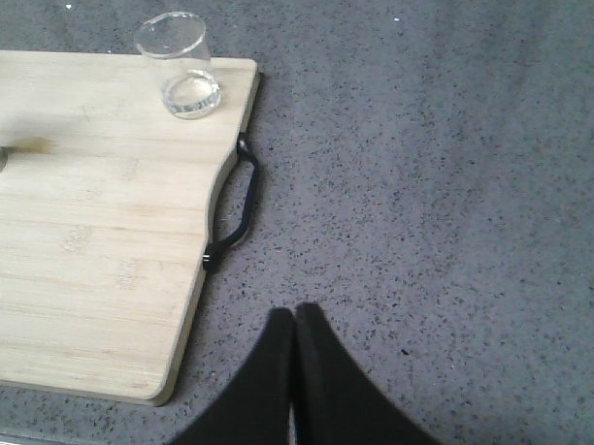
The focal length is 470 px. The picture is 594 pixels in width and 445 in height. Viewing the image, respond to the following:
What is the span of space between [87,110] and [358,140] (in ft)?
0.704

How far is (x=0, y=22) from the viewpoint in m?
0.491

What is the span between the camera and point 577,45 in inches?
15.93

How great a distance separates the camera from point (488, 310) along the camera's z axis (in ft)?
0.911

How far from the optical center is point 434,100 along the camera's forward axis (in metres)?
0.380

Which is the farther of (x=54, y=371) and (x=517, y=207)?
(x=517, y=207)

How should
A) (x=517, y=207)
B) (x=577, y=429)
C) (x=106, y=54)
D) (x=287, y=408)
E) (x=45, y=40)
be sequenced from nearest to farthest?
(x=287, y=408) → (x=577, y=429) → (x=517, y=207) → (x=106, y=54) → (x=45, y=40)

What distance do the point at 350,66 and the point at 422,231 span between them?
0.177m

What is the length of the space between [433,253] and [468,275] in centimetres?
2.4

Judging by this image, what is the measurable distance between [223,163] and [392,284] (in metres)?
0.144

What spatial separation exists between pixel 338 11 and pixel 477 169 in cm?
22.5

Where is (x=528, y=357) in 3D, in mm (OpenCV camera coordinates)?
(126, 73, 261)

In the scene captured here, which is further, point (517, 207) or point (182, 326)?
point (517, 207)

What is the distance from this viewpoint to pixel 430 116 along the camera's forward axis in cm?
37.0

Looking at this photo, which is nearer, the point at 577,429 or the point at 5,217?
the point at 577,429

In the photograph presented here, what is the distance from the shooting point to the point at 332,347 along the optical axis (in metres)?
0.092

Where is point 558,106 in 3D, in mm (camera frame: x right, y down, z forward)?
(201, -90, 366)

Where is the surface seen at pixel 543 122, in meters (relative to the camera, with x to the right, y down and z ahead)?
(0.185, -0.075, 0.357)

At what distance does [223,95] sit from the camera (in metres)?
0.375

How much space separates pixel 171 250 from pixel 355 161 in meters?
0.147

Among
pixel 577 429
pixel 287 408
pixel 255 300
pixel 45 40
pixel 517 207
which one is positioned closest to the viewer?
pixel 287 408

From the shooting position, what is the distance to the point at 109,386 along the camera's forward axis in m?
0.251

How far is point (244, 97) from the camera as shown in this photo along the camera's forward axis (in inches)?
14.65
